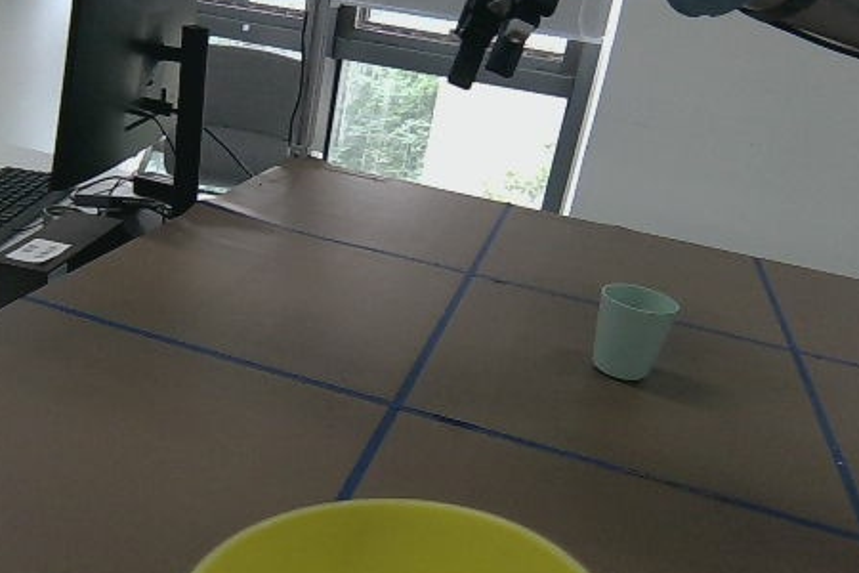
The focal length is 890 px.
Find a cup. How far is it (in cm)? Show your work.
Pixel: (638, 314)
Edges: (595, 327), (665, 338)
Apparent size = √((665 - 595)² + (338 - 327)²) = 71 px
Actual size ≈ 6.8 cm
Depth = focal length × actual size / apparent size = 890 × 6.8 / 71 = 85.2 cm
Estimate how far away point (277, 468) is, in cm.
67.7
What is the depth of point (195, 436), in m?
0.702
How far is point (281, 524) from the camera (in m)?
0.210
